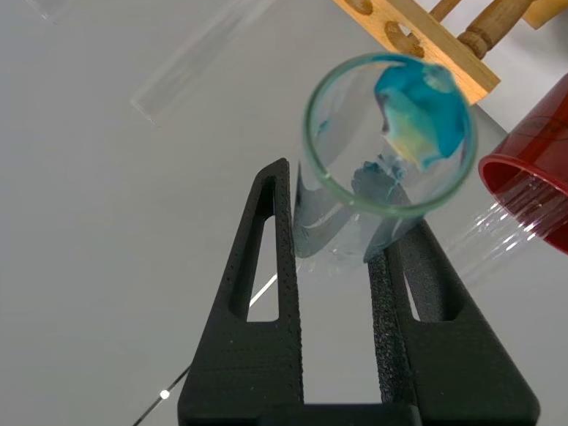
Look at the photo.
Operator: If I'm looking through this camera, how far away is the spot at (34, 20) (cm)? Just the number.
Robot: 41.8
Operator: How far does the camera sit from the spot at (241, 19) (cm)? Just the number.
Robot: 21.0
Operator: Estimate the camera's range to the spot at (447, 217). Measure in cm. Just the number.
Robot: 41.7
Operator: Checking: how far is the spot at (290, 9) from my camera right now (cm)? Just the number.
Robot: 41.3
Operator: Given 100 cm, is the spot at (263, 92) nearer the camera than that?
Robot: Yes
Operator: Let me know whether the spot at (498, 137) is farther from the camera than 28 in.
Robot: No
